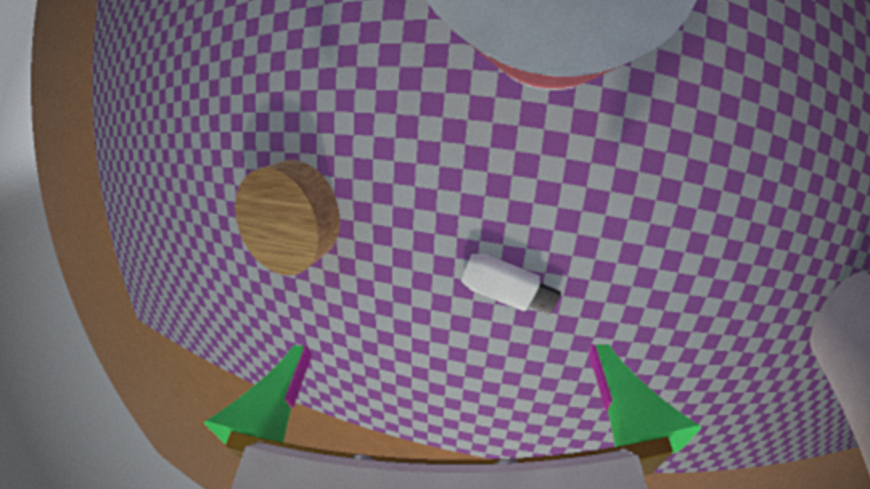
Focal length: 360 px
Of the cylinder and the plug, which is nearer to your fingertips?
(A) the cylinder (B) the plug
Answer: (B) the plug
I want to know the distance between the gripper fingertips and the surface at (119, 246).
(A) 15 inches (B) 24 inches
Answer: (A) 15 inches
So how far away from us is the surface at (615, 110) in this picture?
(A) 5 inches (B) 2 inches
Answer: (A) 5 inches
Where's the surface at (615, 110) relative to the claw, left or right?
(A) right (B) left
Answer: (A) right
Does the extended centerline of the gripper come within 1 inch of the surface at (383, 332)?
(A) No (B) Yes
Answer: (A) No
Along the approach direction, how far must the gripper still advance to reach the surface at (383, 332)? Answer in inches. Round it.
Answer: 2 inches
